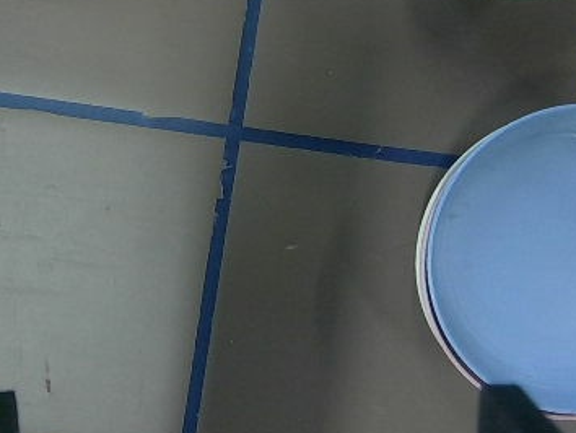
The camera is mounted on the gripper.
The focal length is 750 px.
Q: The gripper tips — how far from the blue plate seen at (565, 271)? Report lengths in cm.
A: My estimate: 44.7 cm.
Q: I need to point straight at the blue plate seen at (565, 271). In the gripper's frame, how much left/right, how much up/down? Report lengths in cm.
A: You'd move 25.4 cm right and 7.7 cm down.
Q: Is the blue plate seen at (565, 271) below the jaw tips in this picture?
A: No.
